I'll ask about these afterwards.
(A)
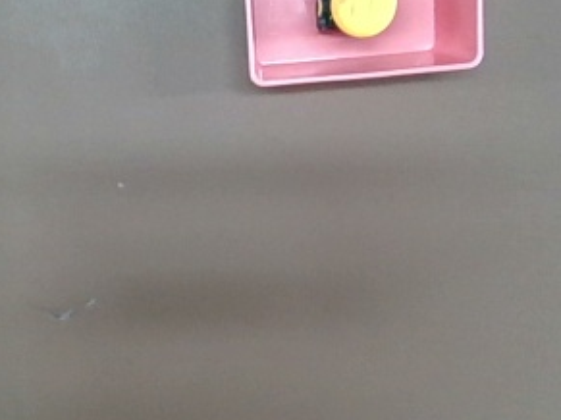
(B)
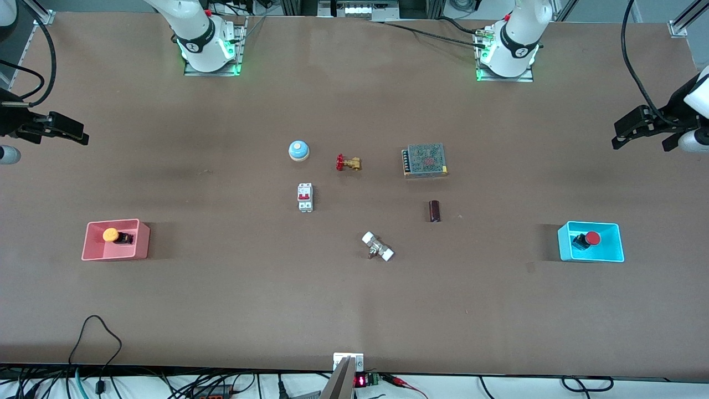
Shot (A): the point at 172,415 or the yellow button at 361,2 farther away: The point at 172,415
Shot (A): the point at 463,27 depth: 49.3 cm
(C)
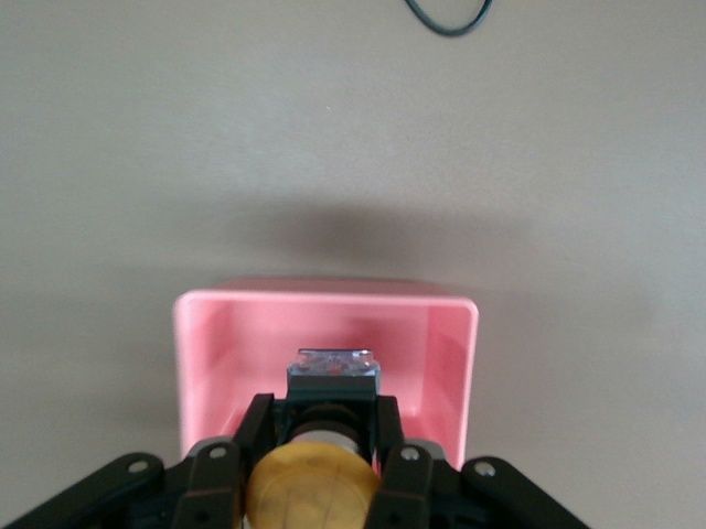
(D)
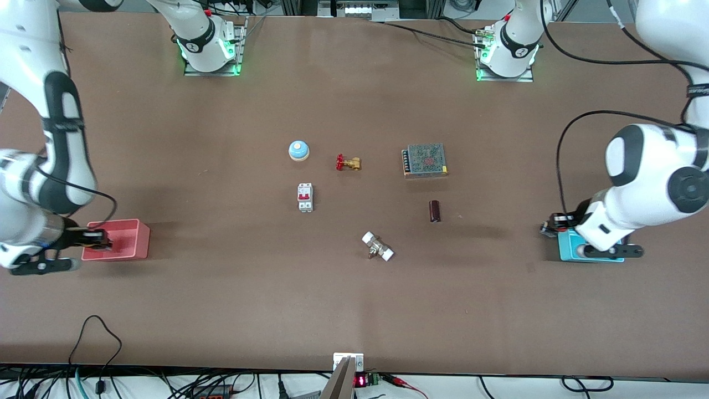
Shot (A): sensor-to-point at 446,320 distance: 59.0 cm
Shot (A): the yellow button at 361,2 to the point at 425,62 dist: 8.8 cm
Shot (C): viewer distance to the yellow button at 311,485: 11.1 cm
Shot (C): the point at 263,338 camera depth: 27.3 cm
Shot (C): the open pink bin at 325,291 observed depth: 21.5 cm
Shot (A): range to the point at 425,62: 52.0 cm
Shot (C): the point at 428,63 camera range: 25.0 cm
